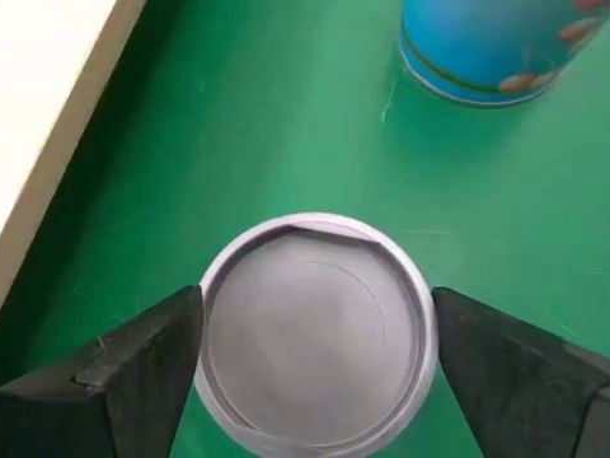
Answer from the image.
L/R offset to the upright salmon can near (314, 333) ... 1 millimetre to the left
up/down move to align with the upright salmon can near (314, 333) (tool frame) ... 8 millimetres down
